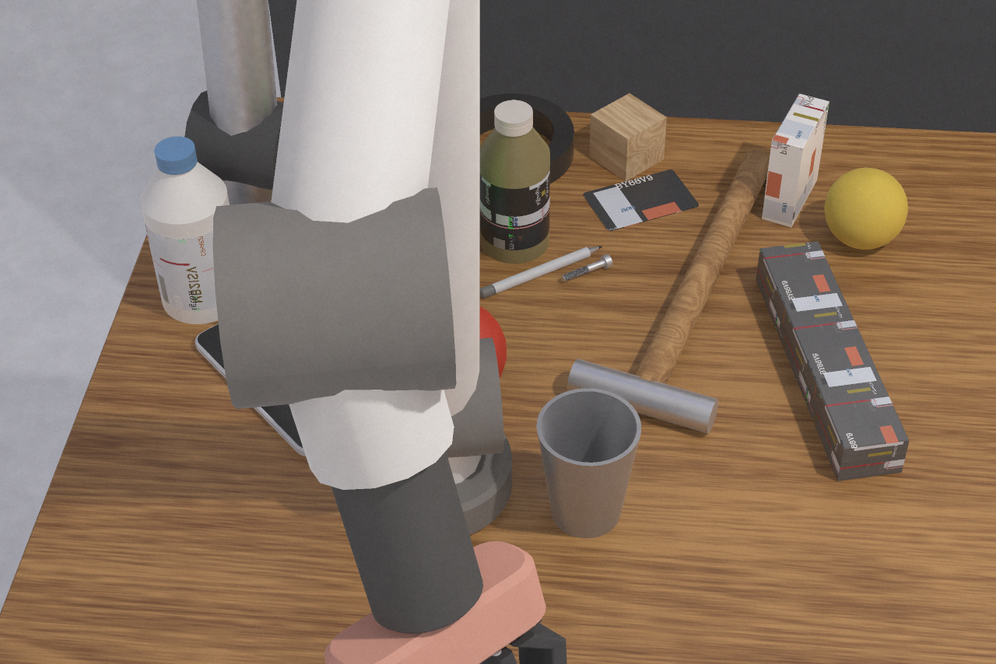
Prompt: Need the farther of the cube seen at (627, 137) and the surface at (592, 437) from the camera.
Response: The cube seen at (627, 137).

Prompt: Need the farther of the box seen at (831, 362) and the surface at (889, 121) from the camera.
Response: The surface at (889, 121).

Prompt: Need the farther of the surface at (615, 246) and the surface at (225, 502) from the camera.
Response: The surface at (615, 246).

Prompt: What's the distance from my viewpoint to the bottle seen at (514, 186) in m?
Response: 1.29 m.

